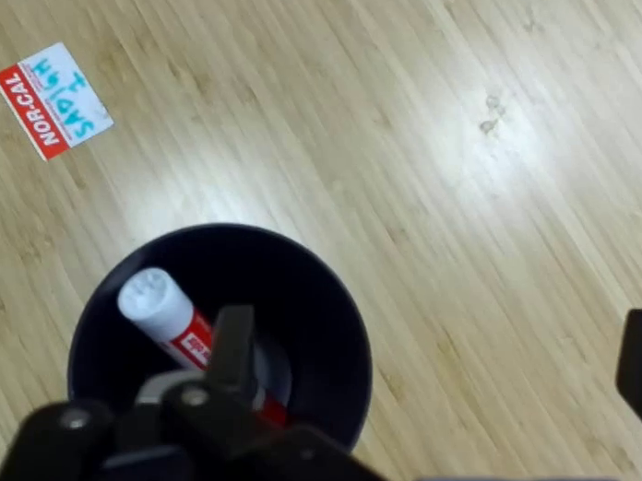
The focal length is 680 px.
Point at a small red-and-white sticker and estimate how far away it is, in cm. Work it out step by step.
Position in the image: (50, 95)
Edges: (26, 58), (79, 143)
Apparent size = √((79 − 26)² + (143 − 58)²) = 100 px
Actual size ≈ 5.0 cm
Depth = focal length × actual size / apparent size = 680 × 5.0 / 100 = 34.0 cm
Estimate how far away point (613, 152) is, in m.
0.355
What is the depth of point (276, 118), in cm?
33.9
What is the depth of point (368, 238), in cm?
33.1
